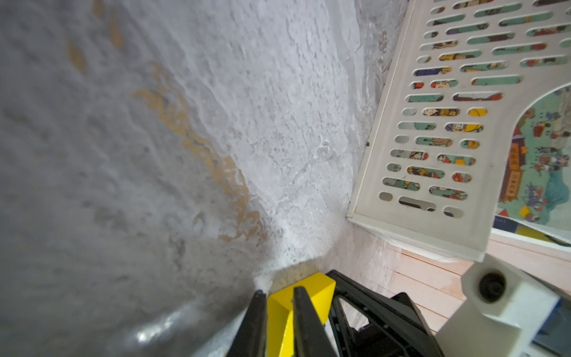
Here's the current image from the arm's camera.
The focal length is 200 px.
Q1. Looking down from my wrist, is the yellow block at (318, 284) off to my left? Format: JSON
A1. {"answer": false}

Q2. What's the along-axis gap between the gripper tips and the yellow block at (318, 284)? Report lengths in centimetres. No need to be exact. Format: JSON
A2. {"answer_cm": 3}

